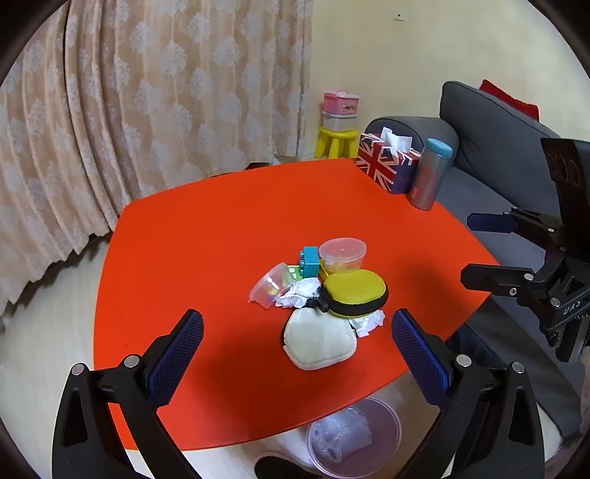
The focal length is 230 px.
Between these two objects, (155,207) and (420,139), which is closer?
(155,207)

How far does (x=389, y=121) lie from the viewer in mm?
564

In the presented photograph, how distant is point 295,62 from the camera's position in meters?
0.904

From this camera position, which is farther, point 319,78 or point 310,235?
point 319,78

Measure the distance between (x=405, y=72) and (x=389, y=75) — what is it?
0.120 m

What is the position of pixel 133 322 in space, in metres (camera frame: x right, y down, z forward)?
(-0.224, 0.104, 0.239)

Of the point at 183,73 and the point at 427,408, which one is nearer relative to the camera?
the point at 427,408

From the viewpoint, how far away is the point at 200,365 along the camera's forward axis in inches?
8.46

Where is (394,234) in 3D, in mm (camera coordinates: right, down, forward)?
(180, -24, 387)

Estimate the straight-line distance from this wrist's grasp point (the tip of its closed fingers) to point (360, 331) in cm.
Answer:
13.7

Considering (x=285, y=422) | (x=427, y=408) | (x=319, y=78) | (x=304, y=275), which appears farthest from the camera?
(x=319, y=78)

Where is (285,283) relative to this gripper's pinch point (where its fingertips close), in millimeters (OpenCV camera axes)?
(-13, 10, 147)

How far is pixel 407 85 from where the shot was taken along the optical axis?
101.0 centimetres

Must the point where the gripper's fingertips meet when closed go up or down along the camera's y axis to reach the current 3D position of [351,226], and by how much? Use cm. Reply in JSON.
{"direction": "up", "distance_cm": 7.2}

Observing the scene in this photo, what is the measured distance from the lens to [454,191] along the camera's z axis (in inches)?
24.66

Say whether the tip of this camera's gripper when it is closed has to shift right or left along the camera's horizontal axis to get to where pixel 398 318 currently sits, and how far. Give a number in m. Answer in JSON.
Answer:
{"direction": "right", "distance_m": 0.052}

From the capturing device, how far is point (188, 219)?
397 mm

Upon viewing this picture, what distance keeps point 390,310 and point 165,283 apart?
323 mm

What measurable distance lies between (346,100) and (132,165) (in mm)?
1334

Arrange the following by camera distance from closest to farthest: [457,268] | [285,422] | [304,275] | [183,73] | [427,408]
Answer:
[285,422] → [304,275] → [457,268] → [427,408] → [183,73]

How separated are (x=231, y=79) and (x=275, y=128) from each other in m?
0.443

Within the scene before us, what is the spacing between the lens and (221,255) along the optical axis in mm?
336

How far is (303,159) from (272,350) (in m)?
1.501

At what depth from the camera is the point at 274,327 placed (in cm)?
25.8

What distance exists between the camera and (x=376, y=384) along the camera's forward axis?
0.676ft

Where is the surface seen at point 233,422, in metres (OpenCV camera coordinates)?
(-0.064, 0.179, 0.172)

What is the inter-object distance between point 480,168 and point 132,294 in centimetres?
125.4
